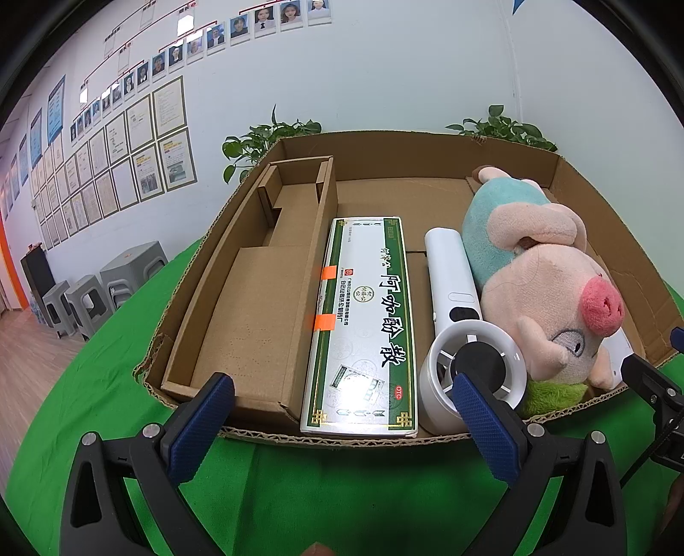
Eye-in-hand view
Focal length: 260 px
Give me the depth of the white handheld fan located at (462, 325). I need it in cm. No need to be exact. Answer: 13cm or so.
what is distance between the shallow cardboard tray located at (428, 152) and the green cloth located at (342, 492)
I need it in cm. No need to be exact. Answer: I get 38cm.
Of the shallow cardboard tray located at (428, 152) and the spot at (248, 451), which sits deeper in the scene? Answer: The shallow cardboard tray located at (428, 152) sits farther back.
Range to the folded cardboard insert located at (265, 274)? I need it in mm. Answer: Somewhere near 172mm.
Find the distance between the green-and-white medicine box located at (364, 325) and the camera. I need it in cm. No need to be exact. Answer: I'd estimate 15cm.
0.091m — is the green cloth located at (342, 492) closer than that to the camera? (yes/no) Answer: No
